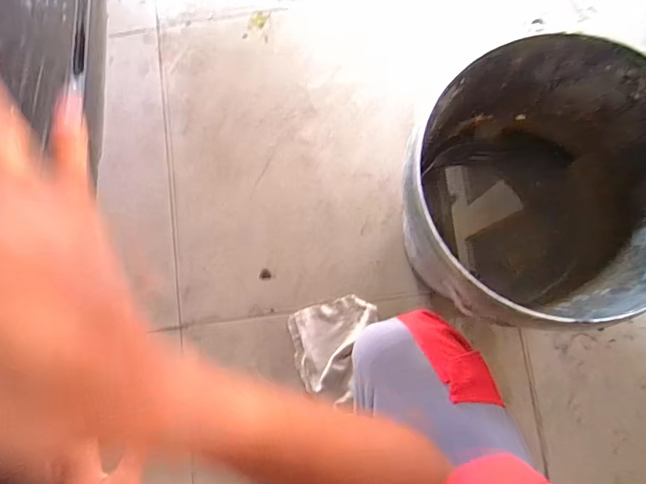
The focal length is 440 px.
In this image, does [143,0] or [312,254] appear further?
[143,0]

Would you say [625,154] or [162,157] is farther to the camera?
[162,157]

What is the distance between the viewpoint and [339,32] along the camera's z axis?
0.891 m

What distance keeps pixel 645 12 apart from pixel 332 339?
81.6 cm

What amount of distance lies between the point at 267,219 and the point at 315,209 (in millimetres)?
95

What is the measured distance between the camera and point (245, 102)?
34.40 inches

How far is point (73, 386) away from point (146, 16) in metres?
0.984

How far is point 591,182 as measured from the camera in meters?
0.638

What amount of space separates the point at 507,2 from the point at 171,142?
720 mm

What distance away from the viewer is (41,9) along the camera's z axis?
22.3cm

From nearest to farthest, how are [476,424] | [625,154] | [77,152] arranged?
[77,152] < [476,424] < [625,154]

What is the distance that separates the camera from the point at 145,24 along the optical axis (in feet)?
3.069

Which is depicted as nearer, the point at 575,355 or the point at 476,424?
the point at 476,424

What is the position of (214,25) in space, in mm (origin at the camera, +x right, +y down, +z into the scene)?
(-222, -442, 903)

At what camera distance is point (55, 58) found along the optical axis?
0.238 metres

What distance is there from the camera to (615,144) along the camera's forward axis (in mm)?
568

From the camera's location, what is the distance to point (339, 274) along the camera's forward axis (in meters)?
0.791

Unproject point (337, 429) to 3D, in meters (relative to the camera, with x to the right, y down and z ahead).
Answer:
(0.008, 0.107, 0.251)

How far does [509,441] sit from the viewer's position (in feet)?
1.446

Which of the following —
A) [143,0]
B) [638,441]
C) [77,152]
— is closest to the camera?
[77,152]

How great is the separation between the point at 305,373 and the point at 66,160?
0.653 m

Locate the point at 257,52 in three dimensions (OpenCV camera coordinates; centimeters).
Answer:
(-13.1, -38.1, 88.7)

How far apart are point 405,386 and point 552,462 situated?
537mm
